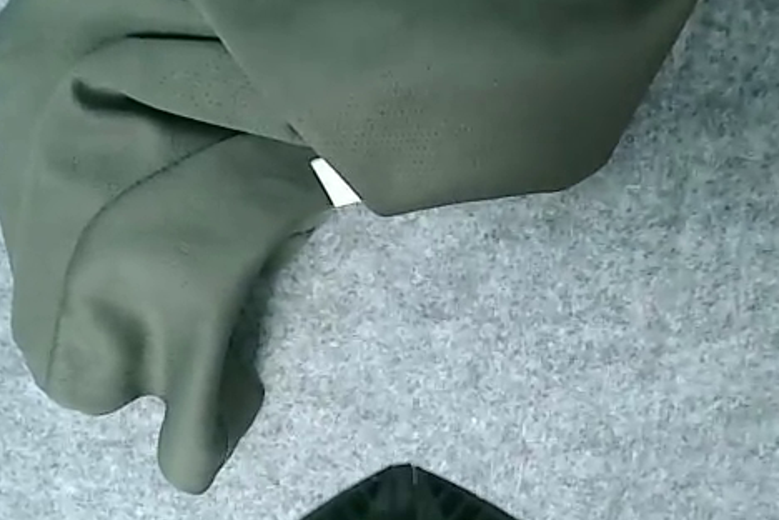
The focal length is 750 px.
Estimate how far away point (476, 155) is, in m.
0.175
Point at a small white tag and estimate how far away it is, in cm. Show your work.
Pixel: (343, 197)
Edges: (312, 162), (349, 204)
Size in pixels = √((349 − 312)² + (204 − 162)²) = 56 px
True size ≈ 1.3 cm
Distance = focal length × true size ÷ size in pixels = 750 × 1.3 ÷ 56 = 17.4 cm
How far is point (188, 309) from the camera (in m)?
0.176
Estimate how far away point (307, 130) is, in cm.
16.3
